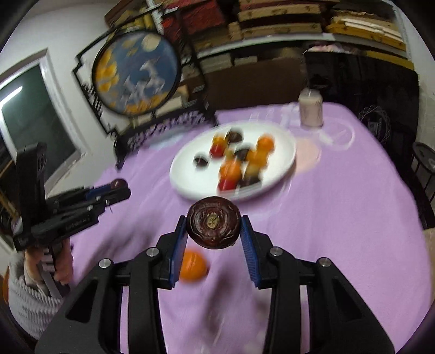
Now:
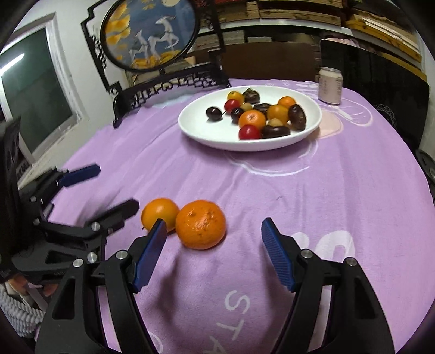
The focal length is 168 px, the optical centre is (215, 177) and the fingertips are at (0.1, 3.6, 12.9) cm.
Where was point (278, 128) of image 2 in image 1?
[254, 175]
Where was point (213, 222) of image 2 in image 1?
[196, 266]
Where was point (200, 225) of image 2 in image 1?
[187, 267]
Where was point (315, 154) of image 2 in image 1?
[288, 194]
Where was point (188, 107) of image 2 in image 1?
[178, 155]
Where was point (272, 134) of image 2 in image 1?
[249, 183]
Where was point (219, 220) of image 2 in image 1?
[201, 265]
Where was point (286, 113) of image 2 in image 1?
[262, 158]
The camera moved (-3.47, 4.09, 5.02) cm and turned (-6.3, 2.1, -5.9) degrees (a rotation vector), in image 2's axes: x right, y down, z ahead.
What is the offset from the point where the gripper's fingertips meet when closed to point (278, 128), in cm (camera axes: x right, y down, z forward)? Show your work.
In image 1: (254, 175)
Lens distortion: too large to triangulate
Depth by eye: about 19.1 cm
Right of the camera: about 7.8 cm
Down from the camera: about -6.1 cm
From the fingertips = (right, down, depth) - fingertips = (7.8, -6.1, 19.1) - (0.1, 3.6, 12.9) = (7.7, -9.7, 6.2) cm
Between the fingers? no
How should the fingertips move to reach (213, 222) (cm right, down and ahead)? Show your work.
In image 1: (196, 266)
Lens distortion: too large to triangulate
Depth by eye: about 13.3 cm
Right of the camera = (x - centre x) * depth / focal length = (213 - 215) * 13.3 / 168 = -0.2 cm
Down from the camera = (y - centre y) * depth / focal length = (222 - 177) * 13.3 / 168 = 3.6 cm
From the fingertips = (right, down, depth) - fingertips = (-0.2, 3.6, 13.3) - (0.1, 3.6, 12.9) = (-0.3, 0.0, 0.4) cm
Between the fingers? yes
